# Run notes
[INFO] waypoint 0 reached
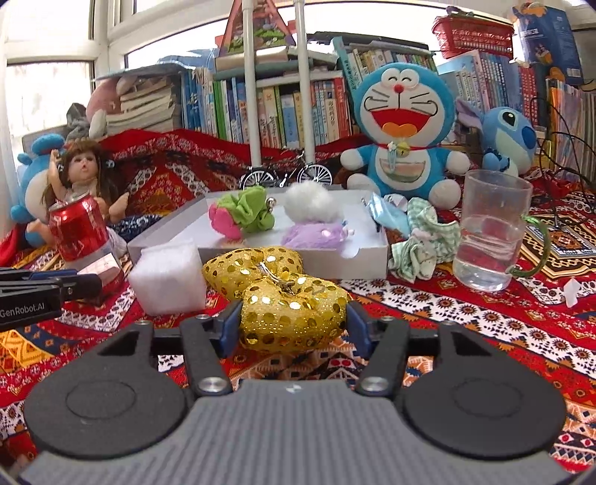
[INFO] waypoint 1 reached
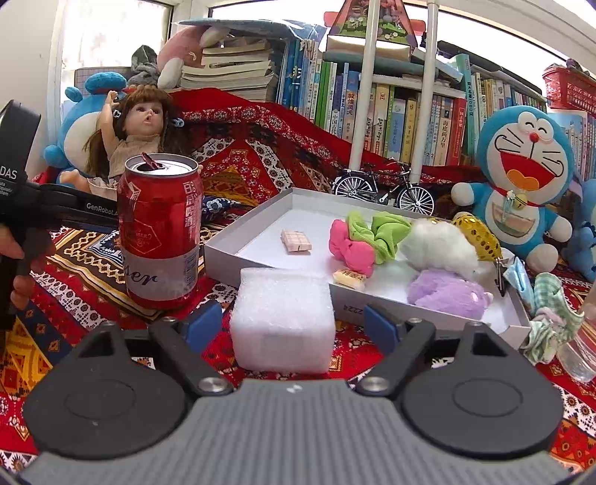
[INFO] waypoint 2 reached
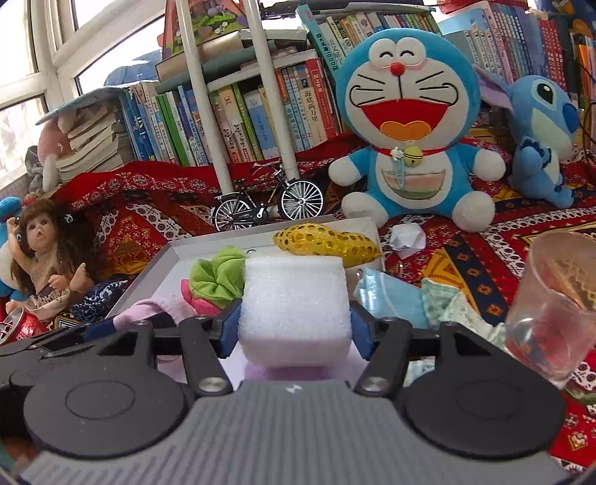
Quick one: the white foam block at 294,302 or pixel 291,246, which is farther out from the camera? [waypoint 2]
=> Pixel 291,246
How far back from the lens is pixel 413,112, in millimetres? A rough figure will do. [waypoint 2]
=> 249 mm
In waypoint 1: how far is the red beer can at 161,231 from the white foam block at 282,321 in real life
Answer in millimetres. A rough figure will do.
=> 102 mm
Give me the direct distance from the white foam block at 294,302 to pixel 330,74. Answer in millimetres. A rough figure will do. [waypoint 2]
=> 381 mm
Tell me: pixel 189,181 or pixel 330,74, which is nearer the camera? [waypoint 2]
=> Pixel 330,74
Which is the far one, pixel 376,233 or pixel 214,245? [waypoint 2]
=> Pixel 214,245
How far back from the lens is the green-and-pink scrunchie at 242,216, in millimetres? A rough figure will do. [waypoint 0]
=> 327 mm
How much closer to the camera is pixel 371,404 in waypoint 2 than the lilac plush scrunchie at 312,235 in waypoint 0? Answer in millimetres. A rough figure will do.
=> 222 mm
